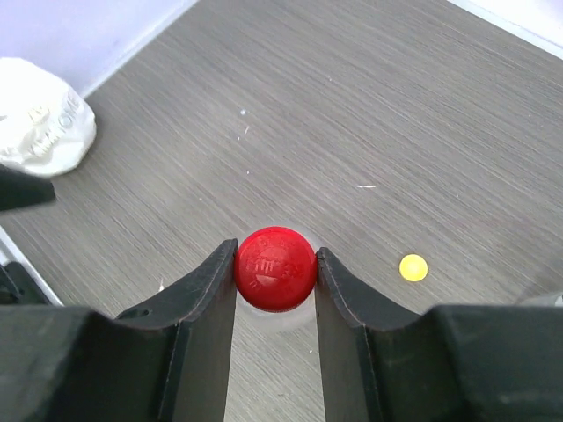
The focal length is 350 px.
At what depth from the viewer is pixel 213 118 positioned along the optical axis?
503 mm

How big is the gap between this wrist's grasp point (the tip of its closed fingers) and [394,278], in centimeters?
29.9

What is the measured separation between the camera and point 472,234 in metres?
0.415

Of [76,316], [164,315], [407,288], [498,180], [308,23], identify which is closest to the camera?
[76,316]

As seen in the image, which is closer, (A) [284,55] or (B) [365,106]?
(B) [365,106]

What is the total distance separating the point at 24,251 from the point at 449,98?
62.3 cm

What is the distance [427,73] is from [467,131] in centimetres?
10.5

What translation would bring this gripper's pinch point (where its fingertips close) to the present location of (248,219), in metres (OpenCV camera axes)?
(-0.042, -0.007, 0.300)

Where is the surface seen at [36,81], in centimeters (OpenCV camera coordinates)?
(-30.9, -16.2, 42.8)

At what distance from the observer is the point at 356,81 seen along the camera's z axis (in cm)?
49.9

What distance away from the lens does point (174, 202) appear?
0.466m

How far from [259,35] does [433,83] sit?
27.4 centimetres

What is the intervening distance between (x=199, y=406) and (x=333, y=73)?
1.654 ft

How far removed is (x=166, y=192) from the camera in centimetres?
47.2

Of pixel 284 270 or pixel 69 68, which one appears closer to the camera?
pixel 284 270

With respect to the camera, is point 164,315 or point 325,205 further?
point 325,205

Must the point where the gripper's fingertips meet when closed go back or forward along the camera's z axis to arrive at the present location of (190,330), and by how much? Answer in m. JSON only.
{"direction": "back", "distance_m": 0.082}

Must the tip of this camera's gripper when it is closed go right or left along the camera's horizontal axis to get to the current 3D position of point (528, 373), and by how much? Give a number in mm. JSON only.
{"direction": "right", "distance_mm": 25}

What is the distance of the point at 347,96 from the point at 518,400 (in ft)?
1.650

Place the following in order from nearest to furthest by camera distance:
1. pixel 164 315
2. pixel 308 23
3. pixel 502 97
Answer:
1. pixel 164 315
2. pixel 502 97
3. pixel 308 23

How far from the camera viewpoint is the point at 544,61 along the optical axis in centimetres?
48.0

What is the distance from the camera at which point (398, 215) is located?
431 mm

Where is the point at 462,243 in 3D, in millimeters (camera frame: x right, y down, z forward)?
(217, 39, 413)

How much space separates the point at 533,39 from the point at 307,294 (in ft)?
1.914

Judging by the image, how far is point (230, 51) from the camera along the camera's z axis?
1.767ft

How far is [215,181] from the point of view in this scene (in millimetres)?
471

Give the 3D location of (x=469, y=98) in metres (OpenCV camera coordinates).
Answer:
(0.259, -0.156, 0.474)
